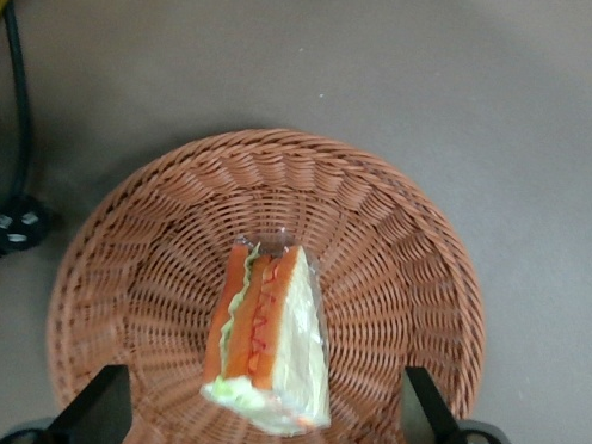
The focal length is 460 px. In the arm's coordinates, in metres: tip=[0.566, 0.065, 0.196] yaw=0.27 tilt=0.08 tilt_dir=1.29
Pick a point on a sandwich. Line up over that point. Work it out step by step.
Sandwich: at (265, 368)
Going straight down, the gripper lands at: (275, 295)
Error right in the picture ≈ -0.004 m
Error up in the picture ≈ -0.026 m
Picture right, in the arm's axes = (cos(yaw), sin(yaw)) = (cos(0.27), sin(0.27)) = (0.964, 0.267)
Picture up, in the arm's axes = (-sin(yaw), cos(yaw)) = (-0.267, 0.964)
Move = error right * picture right + error up * picture up = -0.004 * (0.964, 0.267) + (-0.026) * (-0.267, 0.964) = (0.003, -0.026) m
Goal = tip + move = (0.566, 0.065) + (0.003, -0.026) = (0.569, 0.039) m
Distance to move = sqrt(0.003^2 + (-0.026)^2) = 0.026 m
Lined up to begin with (within 0.02 m)? 0.026 >= 0.02, so no
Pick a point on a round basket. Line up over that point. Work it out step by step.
Round basket: at (140, 279)
Going straight down, the gripper lands at: (275, 295)
Error right in the picture ≈ -0.101 m
Error up in the picture ≈ -0.003 m
Picture right, in the arm's axes = (cos(yaw), sin(yaw)) = (cos(0.27), sin(0.27)) = (0.964, 0.267)
Picture up, in the arm's axes = (-sin(yaw), cos(yaw)) = (-0.267, 0.964)
Move = error right * picture right + error up * picture up = -0.101 * (0.964, 0.267) + (-0.003) * (-0.267, 0.964) = (-0.097, -0.030) m
Goal = tip + move = (0.566, 0.065) + (-0.097, -0.030) = (0.469, 0.035) m
Distance to move = sqrt((-0.097)^2 + (-0.030)^2) = 0.102 m
Lined up to begin with (within 0.02 m)? 0.102 >= 0.02, so no
